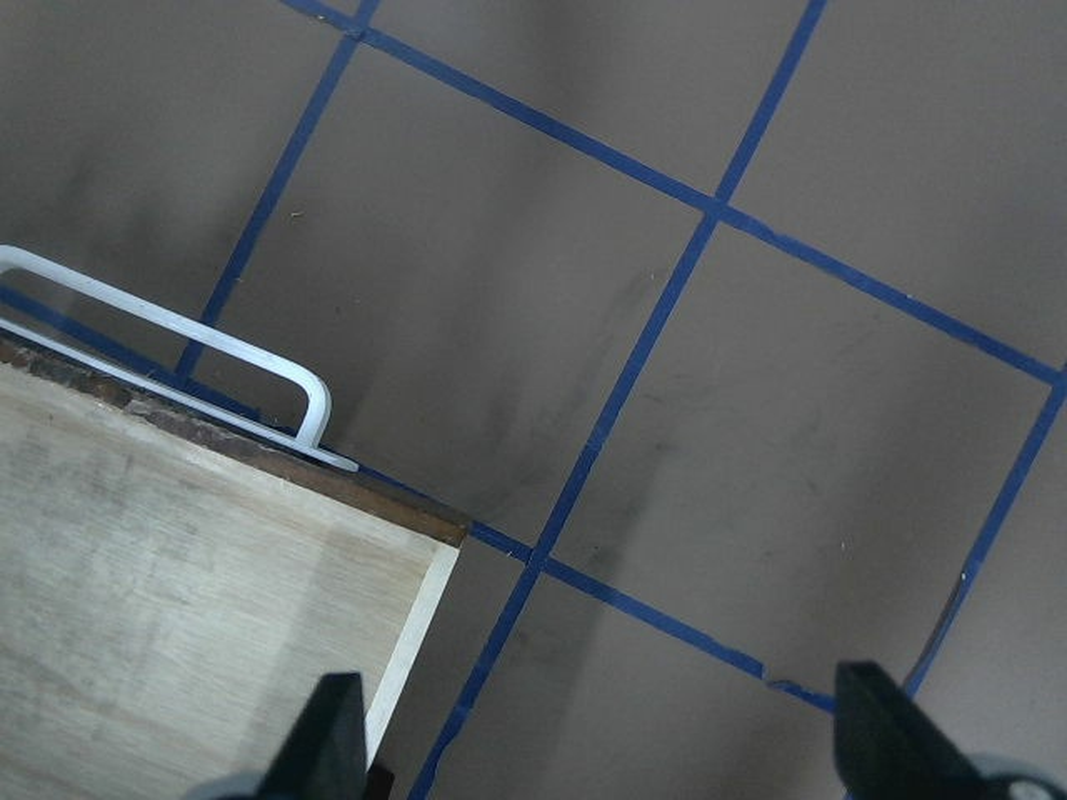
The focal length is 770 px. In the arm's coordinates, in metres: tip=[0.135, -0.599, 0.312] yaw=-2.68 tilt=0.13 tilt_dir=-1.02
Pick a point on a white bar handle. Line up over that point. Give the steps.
White bar handle: at (12, 259)
Spot straight below the gripper: (565, 512)
Offset right in the image ≈ -0.240 m
Offset up in the image ≈ 0.128 m
Image right, in the arm's axes = (cos(yaw), sin(yaw)) = (cos(-2.68), sin(-2.68)) = (-0.895, -0.445)
Image up, in the arm's axes = (-sin(yaw), cos(yaw)) = (0.445, -0.895)
Move = offset right * image right + offset up * image up = -0.240 * (-0.895, -0.445) + 0.128 * (0.445, -0.895) = (0.272, -0.008) m
Goal = tip + move = (0.135, -0.599) + (0.272, -0.008) = (0.407, -0.607) m
Distance to move = sqrt(0.272^2 + (-0.008)^2) = 0.272 m
Lined up already (within 0.02 m)? 0.272 >= 0.02, so no
